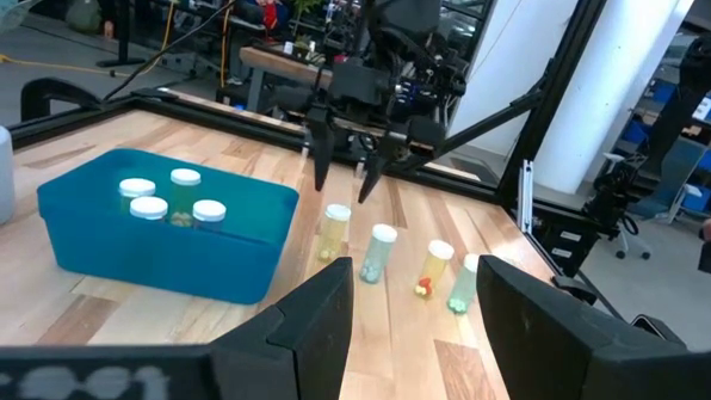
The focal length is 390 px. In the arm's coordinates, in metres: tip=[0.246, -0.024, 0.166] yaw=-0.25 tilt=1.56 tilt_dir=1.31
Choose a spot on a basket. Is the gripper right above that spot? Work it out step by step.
Basket: pixel (167, 246)
Where the gripper would land: below the image
Offset right in the image ≈ -0.149 m
Offset up in the image ≈ 0.175 m
Image right, in the arm's axes = (cos(yaw), sin(yaw)) = (cos(-0.25), sin(-0.25)) = (0.969, -0.247)
Image up, in the arm's axes = (-sin(yaw), cos(yaw)) = (0.247, 0.969)
Move = offset right × image right + offset up × image up = -0.149 × (0.969, -0.247) + 0.175 × (0.247, 0.969) = (-0.101, 0.206) m
Target = tip + move = (0.246, -0.024) + (-0.101, 0.206) = (0.145, 0.182) m
Distance to move = √((-0.101)² + 0.206²) = 0.229 m
Lined up (within 0.02 m)? 0.229 ≥ 0.02, so no
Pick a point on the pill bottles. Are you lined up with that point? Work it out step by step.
Pill bottles: pixel (381, 251)
Where the gripper would land: below the image
Offset right in the image ≈ 0.026 m
Offset up in the image ≈ 0.269 m
Image right, in the arm's axes = (cos(yaw), sin(yaw)) = (cos(-0.25), sin(-0.25)) = (0.969, -0.247)
Image up, in the arm's axes = (-sin(yaw), cos(yaw)) = (0.247, 0.969)
Move = offset right × image right + offset up × image up = 0.026 × (0.969, -0.247) + 0.269 × (0.247, 0.969) = (0.092, 0.254) m
Target = tip + move = (0.246, -0.024) + (0.092, 0.254) = (0.338, 0.230) m
Distance to move = √(0.092² + 0.254²) = 0.270 m
Lined up (within 0.02 m)? 0.270 ≥ 0.02, so no
